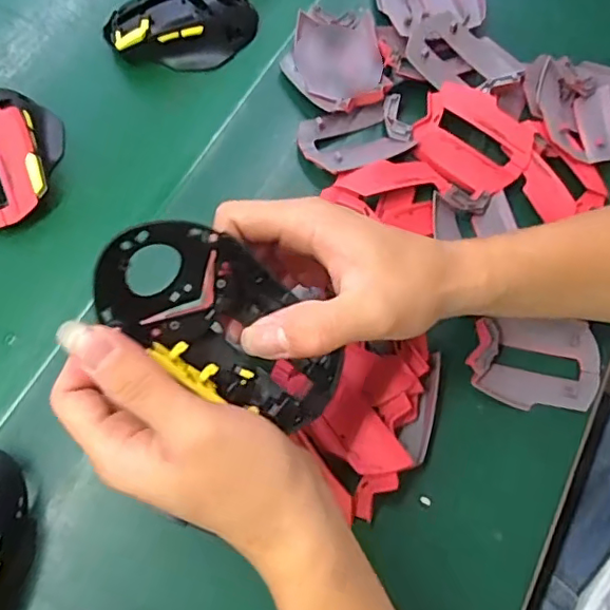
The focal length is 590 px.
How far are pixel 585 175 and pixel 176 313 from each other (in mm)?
293

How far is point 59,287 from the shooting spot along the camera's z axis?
0.381m

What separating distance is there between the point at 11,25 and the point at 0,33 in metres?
0.011

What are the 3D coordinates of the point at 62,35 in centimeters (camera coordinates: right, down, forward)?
(-19.4, -21.6, 45.0)

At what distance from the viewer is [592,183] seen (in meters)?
0.398

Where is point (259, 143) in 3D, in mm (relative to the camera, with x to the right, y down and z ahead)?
(-34, -121, 428)

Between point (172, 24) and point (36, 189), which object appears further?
point (172, 24)

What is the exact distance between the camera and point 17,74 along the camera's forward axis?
0.436 m

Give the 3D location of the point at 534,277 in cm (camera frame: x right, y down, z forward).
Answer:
(11.4, -1.5, 30.1)

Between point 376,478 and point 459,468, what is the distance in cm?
5.9

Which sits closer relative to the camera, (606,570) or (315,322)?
(315,322)

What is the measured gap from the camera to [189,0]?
1.404ft

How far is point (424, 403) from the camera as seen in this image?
35.6 cm

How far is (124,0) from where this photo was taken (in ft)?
1.496

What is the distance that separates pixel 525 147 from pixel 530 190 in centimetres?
3.0

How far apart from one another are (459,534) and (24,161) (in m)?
0.350

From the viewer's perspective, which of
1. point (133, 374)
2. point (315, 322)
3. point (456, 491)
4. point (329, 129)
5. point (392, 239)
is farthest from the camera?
point (329, 129)

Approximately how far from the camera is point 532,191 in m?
0.396

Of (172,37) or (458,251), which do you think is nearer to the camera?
(458,251)

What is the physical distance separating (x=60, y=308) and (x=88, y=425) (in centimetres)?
15.0

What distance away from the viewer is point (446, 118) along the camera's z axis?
0.399m

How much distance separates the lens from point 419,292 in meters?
0.271

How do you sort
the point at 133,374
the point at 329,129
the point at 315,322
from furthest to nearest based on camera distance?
the point at 329,129 → the point at 315,322 → the point at 133,374
